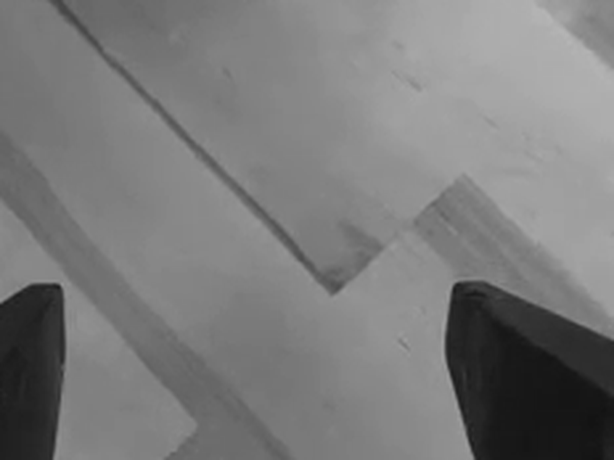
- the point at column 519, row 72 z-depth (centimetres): 21.9
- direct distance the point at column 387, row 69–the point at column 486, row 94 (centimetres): 2.4
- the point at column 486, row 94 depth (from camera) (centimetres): 21.8
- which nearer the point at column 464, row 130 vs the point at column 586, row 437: point at column 586, row 437
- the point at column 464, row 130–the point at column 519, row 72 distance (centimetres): 2.0
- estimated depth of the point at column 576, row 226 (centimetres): 21.4
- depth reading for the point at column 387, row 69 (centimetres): 21.8
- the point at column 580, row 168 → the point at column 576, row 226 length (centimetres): 1.4
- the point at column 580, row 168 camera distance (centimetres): 21.6
